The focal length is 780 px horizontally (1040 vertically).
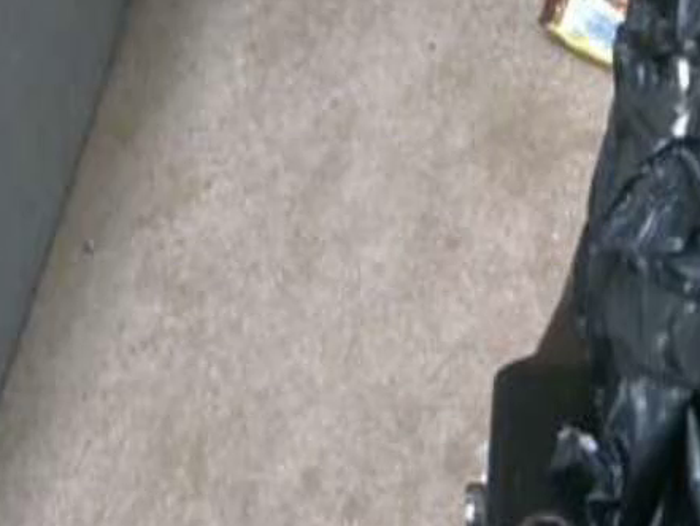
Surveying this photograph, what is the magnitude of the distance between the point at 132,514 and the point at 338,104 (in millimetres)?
297

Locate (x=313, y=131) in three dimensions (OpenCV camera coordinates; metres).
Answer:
(-0.026, -0.081, 0.682)

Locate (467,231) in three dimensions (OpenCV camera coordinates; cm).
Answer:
(8.8, -1.7, 57.7)

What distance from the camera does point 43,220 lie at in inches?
27.69

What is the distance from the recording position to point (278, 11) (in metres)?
0.778

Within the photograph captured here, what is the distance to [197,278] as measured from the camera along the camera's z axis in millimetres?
642

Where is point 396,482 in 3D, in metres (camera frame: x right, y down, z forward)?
(0.030, 0.106, 0.499)

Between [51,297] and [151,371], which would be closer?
[151,371]

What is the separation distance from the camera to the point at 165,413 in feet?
1.927

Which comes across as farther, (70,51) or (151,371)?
(70,51)

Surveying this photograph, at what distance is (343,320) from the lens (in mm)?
574

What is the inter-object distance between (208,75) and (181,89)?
0.085ft

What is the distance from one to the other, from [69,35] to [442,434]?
0.444 metres

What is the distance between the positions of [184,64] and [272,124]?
0.127 m

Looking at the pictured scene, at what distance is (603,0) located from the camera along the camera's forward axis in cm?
60.0

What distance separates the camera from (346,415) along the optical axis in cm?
53.4

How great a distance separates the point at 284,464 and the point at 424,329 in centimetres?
11.6

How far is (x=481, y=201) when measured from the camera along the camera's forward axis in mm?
586

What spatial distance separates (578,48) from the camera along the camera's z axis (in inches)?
24.28

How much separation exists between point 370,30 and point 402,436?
1.044ft

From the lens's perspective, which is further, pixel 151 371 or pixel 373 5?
pixel 373 5
